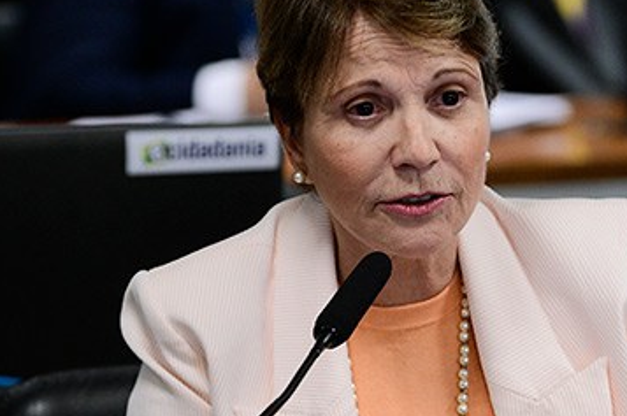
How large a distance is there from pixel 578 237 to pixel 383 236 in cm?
19

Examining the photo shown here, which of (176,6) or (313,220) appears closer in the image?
(313,220)

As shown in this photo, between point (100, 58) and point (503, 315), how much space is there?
4478mm

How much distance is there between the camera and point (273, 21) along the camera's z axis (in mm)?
4140

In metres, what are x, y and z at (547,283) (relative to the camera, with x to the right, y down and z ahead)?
(0.21, 0.07, 4.16)

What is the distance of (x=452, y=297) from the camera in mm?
4295

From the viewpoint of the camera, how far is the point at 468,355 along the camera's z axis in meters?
4.22

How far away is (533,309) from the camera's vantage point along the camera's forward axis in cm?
416

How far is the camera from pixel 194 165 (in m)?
5.15

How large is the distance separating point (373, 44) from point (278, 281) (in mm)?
253

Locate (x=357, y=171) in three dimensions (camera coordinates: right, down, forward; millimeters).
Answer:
(38, -32, 4036)

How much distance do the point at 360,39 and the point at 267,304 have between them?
0.83ft

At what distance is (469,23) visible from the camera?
159 inches

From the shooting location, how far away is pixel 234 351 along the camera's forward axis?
13.1 feet

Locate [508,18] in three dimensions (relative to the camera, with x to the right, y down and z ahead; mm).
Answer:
(404, -393, 9632)

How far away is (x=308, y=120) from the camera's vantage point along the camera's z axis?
411 centimetres

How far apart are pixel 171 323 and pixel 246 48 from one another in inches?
199

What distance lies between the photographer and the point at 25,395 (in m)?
4.27

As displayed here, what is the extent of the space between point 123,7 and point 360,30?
472 centimetres

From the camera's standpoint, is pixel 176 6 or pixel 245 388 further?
pixel 176 6

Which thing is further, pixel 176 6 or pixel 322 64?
pixel 176 6
